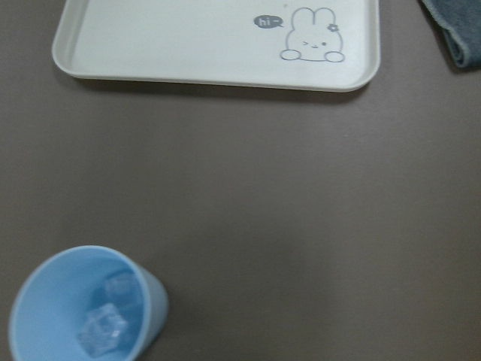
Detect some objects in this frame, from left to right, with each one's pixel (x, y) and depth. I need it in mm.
- blue plastic cup: [49, 309], 213 mm
- clear ice cube: [104, 330], 248 mm
- white rectangular tray: [321, 45], 331 mm

